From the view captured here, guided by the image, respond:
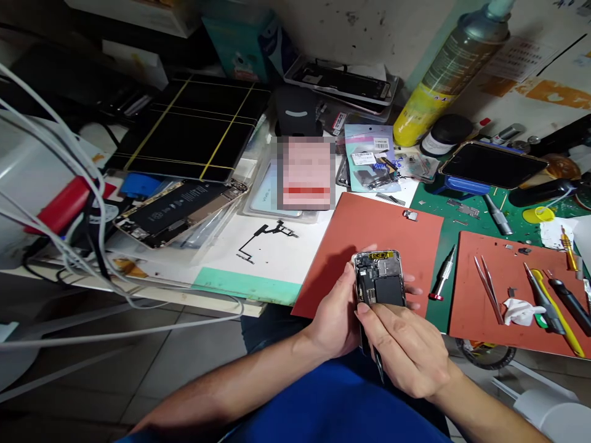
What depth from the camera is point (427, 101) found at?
9.76 inches

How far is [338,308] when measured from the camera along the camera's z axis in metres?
0.21

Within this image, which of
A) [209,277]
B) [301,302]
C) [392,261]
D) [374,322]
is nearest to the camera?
[374,322]

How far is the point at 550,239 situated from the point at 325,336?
0.46m

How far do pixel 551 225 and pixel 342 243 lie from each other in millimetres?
419

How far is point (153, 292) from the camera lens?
35.3cm

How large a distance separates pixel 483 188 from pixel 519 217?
145 millimetres

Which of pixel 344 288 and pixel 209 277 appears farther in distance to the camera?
pixel 209 277

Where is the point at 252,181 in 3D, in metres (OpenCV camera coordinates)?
(-0.060, -0.081, 0.321)

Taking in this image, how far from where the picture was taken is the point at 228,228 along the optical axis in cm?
32.7

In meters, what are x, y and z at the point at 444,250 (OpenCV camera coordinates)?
(0.251, 0.066, 0.284)

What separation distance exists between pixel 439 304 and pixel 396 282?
103mm

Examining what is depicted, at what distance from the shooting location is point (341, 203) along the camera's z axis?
32.2 cm

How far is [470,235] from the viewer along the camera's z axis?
11.18 inches

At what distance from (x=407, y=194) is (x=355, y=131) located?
0.18 m

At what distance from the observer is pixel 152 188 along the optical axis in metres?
0.32

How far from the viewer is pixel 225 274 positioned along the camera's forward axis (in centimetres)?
30.8

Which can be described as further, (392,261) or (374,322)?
(392,261)

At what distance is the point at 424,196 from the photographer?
1.040ft

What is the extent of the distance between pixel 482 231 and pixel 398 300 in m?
0.24

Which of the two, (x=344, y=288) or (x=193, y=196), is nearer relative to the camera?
(x=344, y=288)

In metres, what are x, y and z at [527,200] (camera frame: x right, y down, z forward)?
(0.451, -0.056, 0.289)

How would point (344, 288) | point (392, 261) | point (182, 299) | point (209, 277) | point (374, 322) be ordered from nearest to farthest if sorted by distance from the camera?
point (374, 322), point (344, 288), point (392, 261), point (209, 277), point (182, 299)
